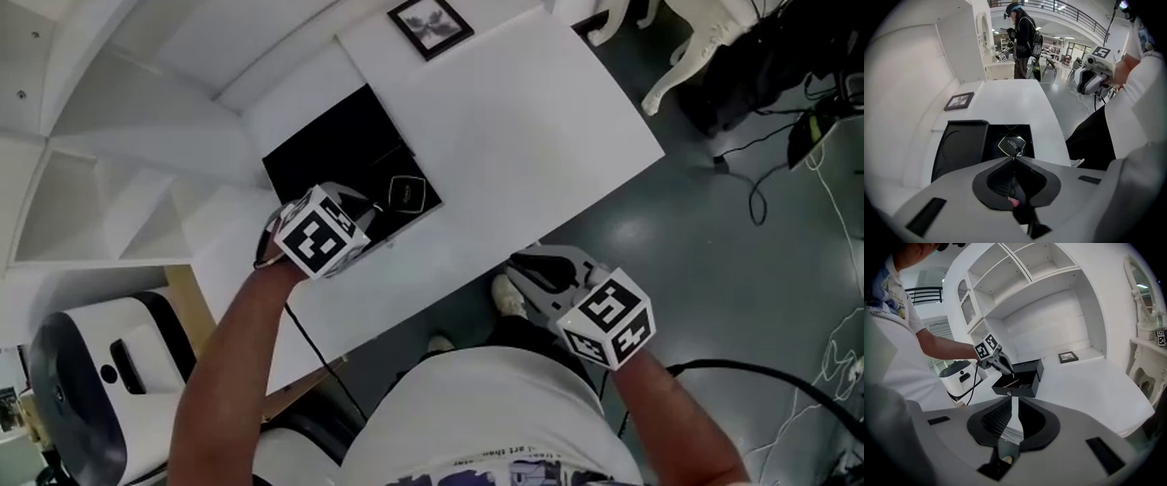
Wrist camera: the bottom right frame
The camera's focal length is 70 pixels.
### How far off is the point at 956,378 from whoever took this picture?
74.5cm.

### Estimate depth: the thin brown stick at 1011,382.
44.1cm.

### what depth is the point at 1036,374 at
33.3cm.

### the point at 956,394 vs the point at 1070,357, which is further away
The point at 956,394.

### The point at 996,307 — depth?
39.7cm.

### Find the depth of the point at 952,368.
74.1cm.

